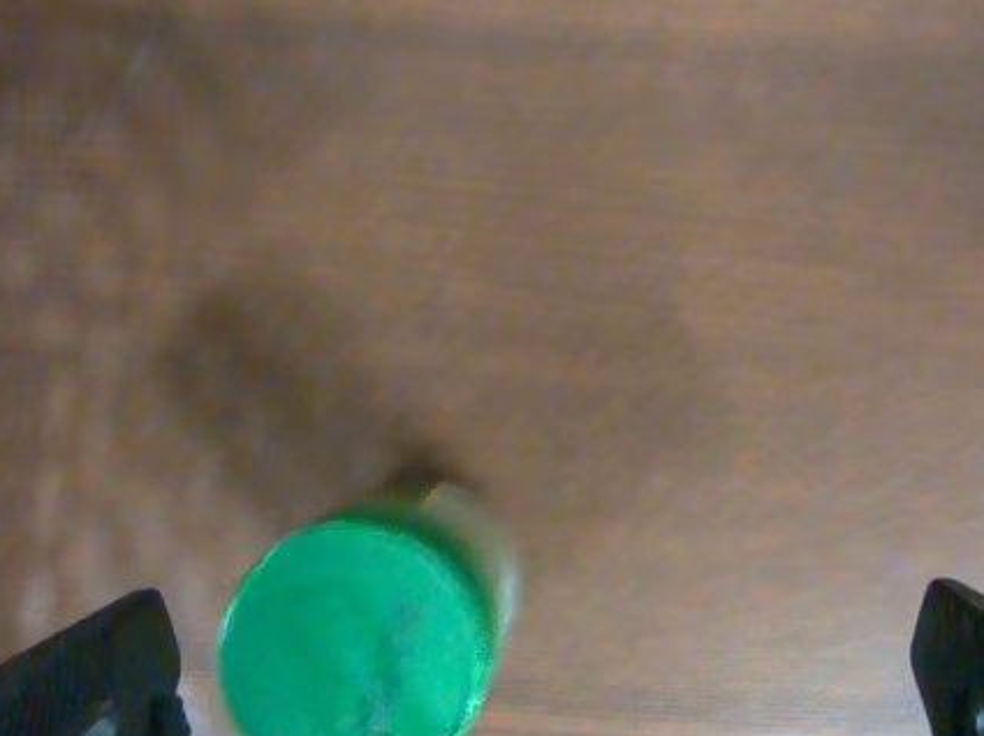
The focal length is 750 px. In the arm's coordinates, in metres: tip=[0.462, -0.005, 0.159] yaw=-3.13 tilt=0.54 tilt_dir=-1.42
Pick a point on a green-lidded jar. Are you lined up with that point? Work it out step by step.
Green-lidded jar: pixel (376, 600)
Where the gripper would land: (585, 497)
Offset right in the picture ≈ -0.047 m
Offset up in the picture ≈ -0.016 m
Picture right, in the arm's axes = (cos(yaw), sin(yaw)) = (cos(-3.13), sin(-3.13)) = (-1.000, -0.012)
Picture up, in the arm's axes = (-sin(yaw), cos(yaw)) = (0.012, -1.000)
Move = offset right × picture right + offset up × picture up = -0.047 × (-1.000, -0.012) + (-0.016) × (0.012, -1.000) = (0.047, 0.017) m
Goal = tip + move = (0.462, -0.005) + (0.047, 0.017) = (0.509, 0.012) m
Distance to move = √(0.047² + 0.017²) = 0.050 m
Lined up (within 0.02 m)? 0.050 ≥ 0.02, so no
